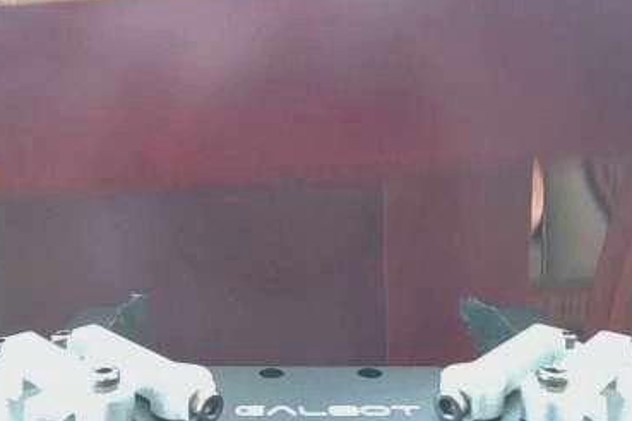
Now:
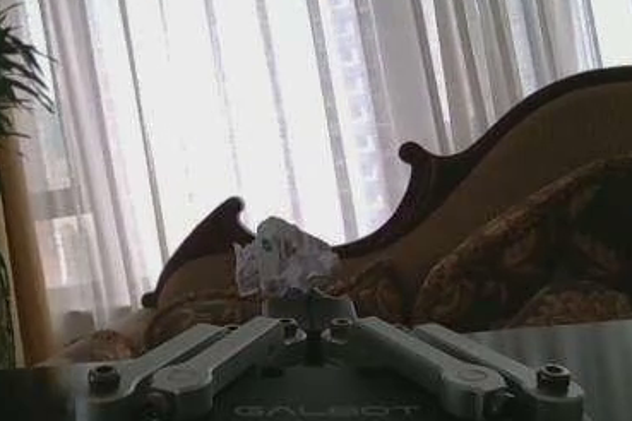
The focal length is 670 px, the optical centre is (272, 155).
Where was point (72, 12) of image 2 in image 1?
out of view
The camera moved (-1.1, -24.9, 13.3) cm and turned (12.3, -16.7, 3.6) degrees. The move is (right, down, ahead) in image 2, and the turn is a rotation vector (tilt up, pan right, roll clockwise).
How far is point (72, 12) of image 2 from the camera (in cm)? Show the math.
Same point in image 1: out of view, so can't triangulate
Depth by eye: about 273.7 cm
